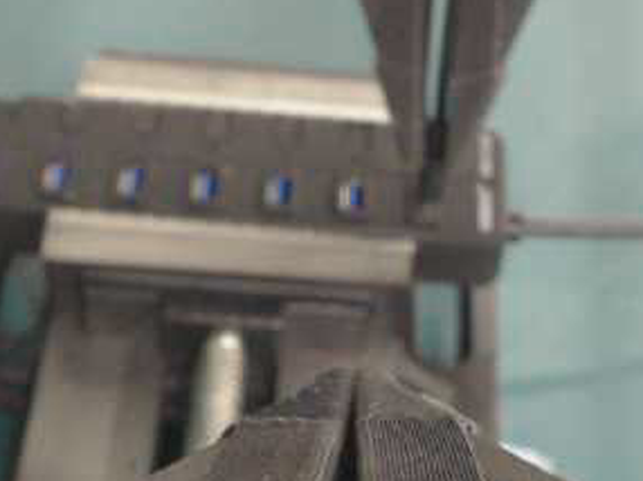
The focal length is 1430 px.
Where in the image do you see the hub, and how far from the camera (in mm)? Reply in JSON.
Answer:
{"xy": [210, 192], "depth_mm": 391}

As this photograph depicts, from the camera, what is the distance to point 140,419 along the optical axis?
38.2 cm

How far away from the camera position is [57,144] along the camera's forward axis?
39.9 centimetres

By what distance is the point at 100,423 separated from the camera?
0.380 m

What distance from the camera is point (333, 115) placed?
16.44 inches

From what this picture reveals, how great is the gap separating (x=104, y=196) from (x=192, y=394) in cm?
5.8

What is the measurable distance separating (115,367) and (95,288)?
2.4 cm

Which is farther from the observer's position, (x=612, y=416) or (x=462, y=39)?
(x=612, y=416)

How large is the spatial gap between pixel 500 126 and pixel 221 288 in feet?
0.497

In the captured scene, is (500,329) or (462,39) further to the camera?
(500,329)

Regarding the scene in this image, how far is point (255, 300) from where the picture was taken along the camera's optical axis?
0.382m

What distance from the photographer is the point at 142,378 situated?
38.9 cm

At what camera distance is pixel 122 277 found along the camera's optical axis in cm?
37.7

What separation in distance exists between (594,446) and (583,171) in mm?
108

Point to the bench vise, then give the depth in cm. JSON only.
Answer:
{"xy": [156, 419], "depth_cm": 38.1}

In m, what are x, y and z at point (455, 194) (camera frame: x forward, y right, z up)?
(0.394, 0.037, 0.013)

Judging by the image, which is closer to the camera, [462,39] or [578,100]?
[462,39]

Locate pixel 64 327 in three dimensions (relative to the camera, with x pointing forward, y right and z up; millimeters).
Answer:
(397, -71, -24)

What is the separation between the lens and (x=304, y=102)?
422mm
